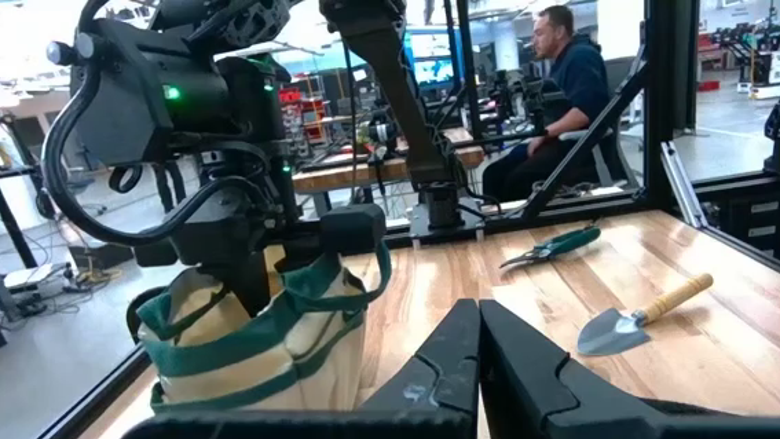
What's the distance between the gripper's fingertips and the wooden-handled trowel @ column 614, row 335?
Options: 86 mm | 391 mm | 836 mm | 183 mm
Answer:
391 mm
